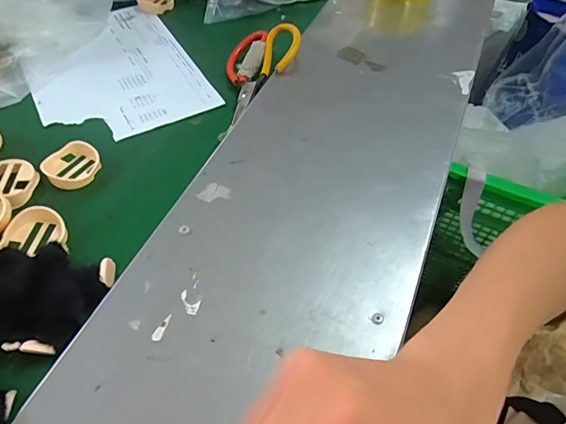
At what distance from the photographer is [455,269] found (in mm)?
882

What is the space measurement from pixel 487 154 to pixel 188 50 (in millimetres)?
470

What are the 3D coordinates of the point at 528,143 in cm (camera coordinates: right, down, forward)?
(36.3, -10.2, 63.0)

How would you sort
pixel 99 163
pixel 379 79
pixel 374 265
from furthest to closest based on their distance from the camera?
pixel 379 79, pixel 99 163, pixel 374 265

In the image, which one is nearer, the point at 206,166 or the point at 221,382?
the point at 221,382

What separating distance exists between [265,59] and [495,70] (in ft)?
2.165

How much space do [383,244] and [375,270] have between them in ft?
0.097

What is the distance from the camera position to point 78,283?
363 millimetres

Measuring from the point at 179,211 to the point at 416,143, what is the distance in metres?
0.267

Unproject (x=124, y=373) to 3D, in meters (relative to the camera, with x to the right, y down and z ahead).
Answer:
(-0.119, 0.122, 0.320)

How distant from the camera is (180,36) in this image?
63.7 centimetres

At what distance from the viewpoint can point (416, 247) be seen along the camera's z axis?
1.277ft

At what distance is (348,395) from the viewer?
154mm

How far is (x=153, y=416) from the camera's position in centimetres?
30.2

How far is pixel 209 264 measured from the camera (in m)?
0.378

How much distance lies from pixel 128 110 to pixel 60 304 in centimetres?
27.2

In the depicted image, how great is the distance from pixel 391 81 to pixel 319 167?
0.563 feet

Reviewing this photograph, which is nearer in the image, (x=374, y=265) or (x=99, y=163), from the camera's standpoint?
(x=374, y=265)

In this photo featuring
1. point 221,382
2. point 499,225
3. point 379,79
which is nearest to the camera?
point 221,382

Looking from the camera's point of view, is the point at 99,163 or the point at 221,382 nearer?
the point at 221,382

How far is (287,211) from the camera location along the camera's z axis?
41.5 centimetres

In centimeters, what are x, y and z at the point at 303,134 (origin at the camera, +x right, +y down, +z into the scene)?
(2.3, -8.6, 47.4)

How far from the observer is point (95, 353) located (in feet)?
1.075
